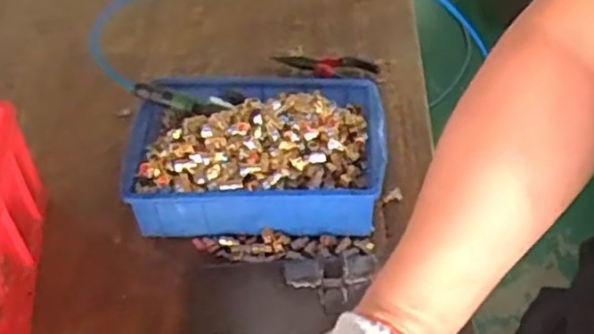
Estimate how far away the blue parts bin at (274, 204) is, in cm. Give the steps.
Endpoints: (122, 158), (387, 158)
Physical size ≈ 32.1 cm
Apparent size = 387 - 122 = 265 px
Focal length ≈ 670 px
Depth = focal length · physical size / apparent size = 670 · 32.1 / 265 = 81.2 cm
